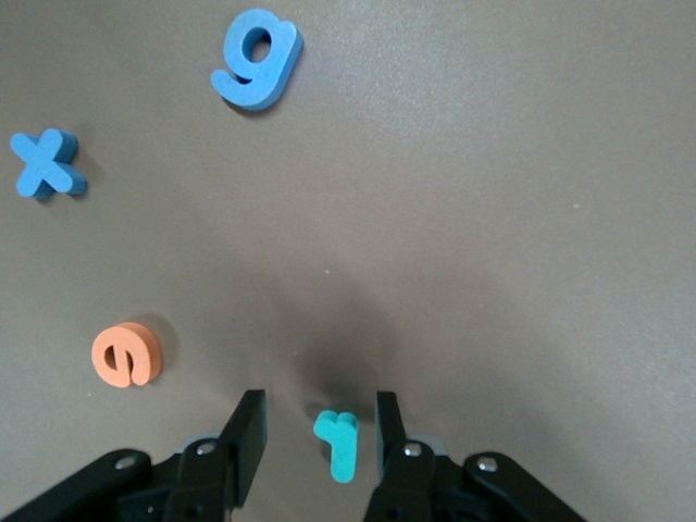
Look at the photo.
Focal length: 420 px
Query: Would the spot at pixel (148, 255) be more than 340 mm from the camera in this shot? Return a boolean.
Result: false
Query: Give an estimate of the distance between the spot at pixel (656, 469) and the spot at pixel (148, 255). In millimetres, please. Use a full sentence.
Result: The vector from the spot at pixel (656, 469) to the spot at pixel (148, 255) has a length of 210 mm.
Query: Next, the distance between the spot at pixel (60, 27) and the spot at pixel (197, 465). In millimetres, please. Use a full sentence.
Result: The spot at pixel (197, 465) lies at a distance from the spot at pixel (60, 27) of about 168 mm.
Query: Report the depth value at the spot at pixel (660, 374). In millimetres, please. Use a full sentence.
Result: The camera is separated from the spot at pixel (660, 374) by 149 mm.
